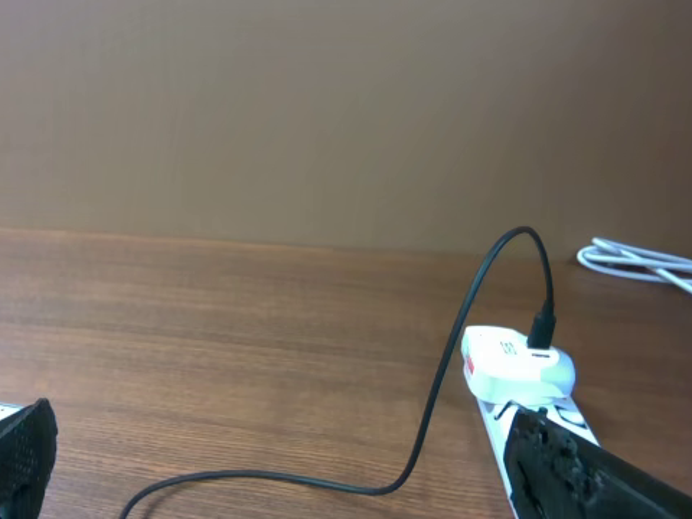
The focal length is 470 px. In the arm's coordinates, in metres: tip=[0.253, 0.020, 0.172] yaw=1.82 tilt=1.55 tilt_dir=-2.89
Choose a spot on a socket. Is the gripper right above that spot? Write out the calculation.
Socket: at (522, 366)
Spot straight below the gripper: below the image
Offset right in the image ≈ 0.169 m
Offset up in the image ≈ 0.191 m
Image right, in the arm's axes = (cos(yaw), sin(yaw)) = (cos(1.82), sin(1.82)) = (-0.247, 0.969)
Image up, in the arm's axes = (-sin(yaw), cos(yaw)) = (-0.969, -0.247)
Move = offset right · image right + offset up · image up = 0.169 · (-0.247, 0.969) + 0.191 · (-0.969, -0.247) = (-0.227, 0.117) m
New position = tip + move = (0.253, 0.020) + (-0.227, 0.117) = (0.026, 0.137) m
Length of the move = √((-0.227)² + 0.117²) = 0.255 m
Lined up (within 0.02 m)? 0.255 ≥ 0.02, so no
